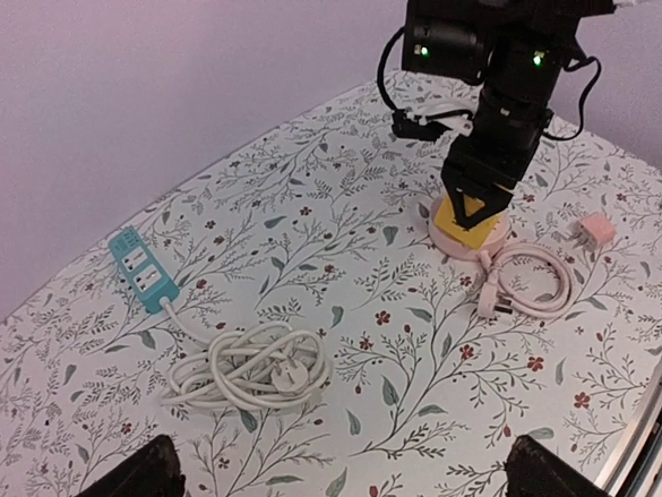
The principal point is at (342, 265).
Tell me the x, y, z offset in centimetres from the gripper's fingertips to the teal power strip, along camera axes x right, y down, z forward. (-23.3, -2.7, 34.6)
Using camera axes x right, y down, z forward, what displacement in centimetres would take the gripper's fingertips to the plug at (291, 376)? (-4.4, 4.3, 23.0)
